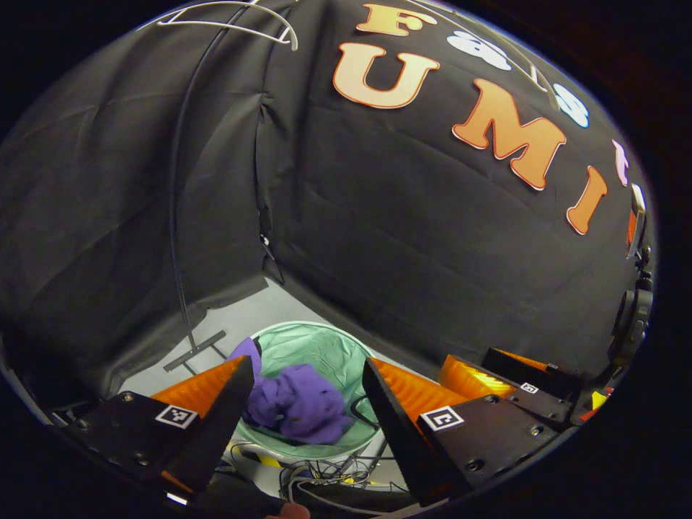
### Is the spot at x=413, y=212 farther from the camera than the spot at x=147, y=401? (Y/N)
Y

### Which object, the spot at x=432, y=180 or the spot at x=192, y=268, has more distance to the camera?
spot at x=192, y=268

### what's the real distance the spot at x=192, y=268 to the spot at x=152, y=213
(Unit: cm)
27.6

### What is the depth value of the spot at x=152, y=213, in cm?
43.3

